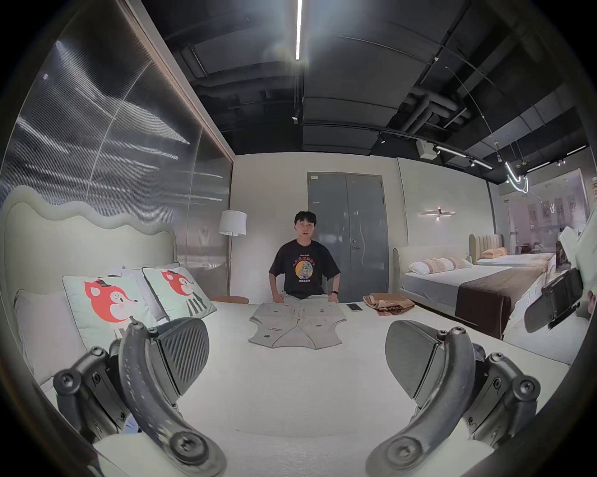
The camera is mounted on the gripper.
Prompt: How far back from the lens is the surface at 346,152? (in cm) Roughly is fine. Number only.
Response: 302

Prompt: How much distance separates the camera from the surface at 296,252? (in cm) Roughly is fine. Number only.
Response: 163

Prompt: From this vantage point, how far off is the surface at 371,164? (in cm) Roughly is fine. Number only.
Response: 307

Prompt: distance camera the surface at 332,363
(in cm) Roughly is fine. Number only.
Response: 53

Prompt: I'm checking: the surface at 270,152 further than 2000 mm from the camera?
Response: Yes

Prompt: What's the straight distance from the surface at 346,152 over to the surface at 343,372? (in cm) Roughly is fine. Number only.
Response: 338

